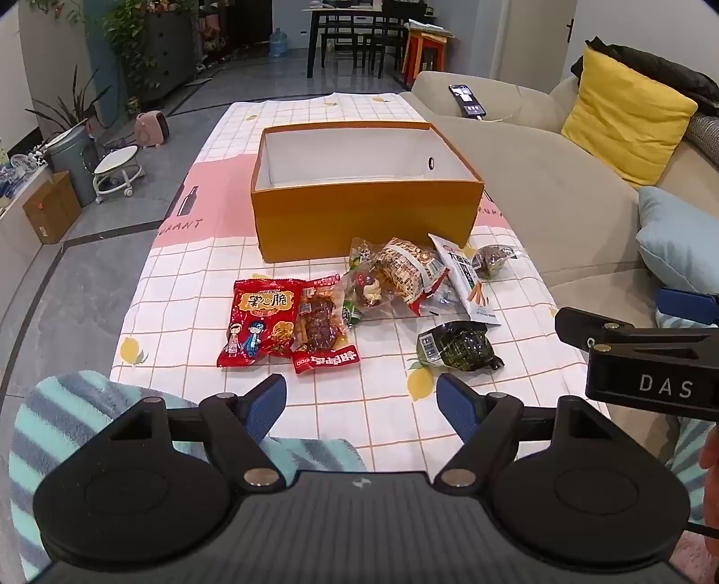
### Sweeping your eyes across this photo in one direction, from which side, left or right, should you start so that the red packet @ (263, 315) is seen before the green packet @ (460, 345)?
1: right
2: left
2

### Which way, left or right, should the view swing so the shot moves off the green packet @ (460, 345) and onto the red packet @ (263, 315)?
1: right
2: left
2

